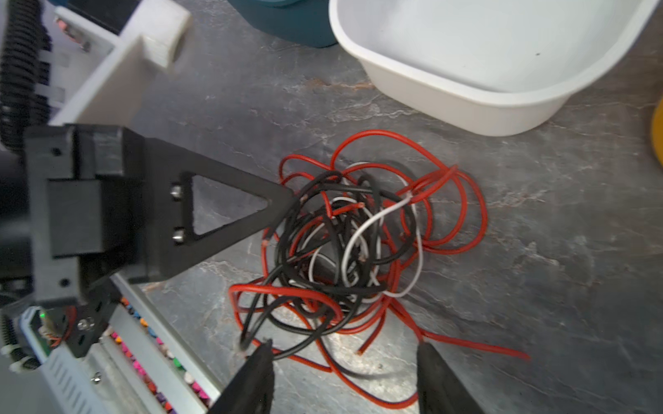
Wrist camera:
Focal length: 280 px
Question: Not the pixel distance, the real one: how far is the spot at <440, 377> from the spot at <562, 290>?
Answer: 13 centimeters.

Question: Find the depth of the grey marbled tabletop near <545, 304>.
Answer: 16 centimeters.

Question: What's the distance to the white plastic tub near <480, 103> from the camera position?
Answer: 13 centimeters.

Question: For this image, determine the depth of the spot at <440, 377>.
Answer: 7 centimeters.

